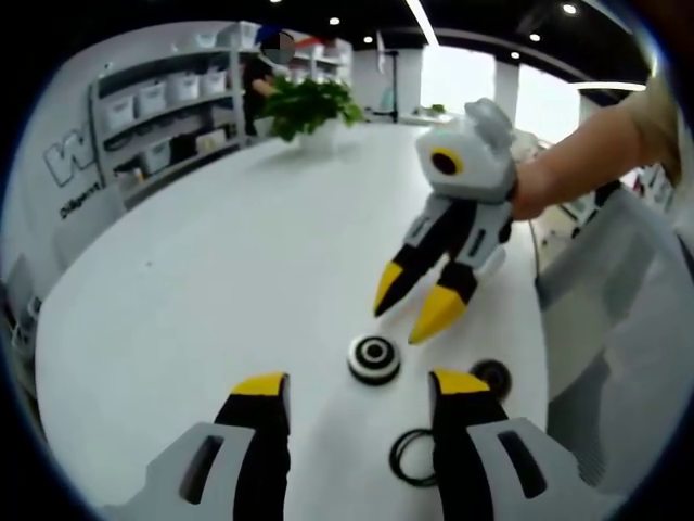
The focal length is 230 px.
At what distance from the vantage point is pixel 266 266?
28.4 centimetres

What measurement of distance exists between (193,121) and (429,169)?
9.005 feet

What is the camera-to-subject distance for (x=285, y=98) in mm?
554

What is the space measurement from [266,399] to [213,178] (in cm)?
80.5

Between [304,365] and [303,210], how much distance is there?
290mm

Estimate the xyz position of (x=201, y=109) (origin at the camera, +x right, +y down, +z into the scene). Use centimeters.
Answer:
(-166.7, -170.5, 163.6)

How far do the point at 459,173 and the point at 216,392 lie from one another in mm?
273

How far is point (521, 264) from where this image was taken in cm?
27.7

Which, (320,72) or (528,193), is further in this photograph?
(320,72)

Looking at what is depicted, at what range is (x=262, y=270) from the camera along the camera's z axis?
0.911 feet

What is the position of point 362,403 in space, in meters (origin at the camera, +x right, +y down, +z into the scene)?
(0.006, 0.106, 0.158)

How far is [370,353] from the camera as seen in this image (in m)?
0.17

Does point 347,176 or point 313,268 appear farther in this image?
point 347,176

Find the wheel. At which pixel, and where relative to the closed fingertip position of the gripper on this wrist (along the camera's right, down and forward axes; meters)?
[373,358], offset (0.011, 0.012, 0.052)

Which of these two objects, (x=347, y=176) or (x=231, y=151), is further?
(x=231, y=151)

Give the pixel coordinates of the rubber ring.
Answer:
(411,456)

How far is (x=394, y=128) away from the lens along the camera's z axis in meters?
1.30

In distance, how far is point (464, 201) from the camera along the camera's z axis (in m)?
0.18

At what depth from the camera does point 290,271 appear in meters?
0.28
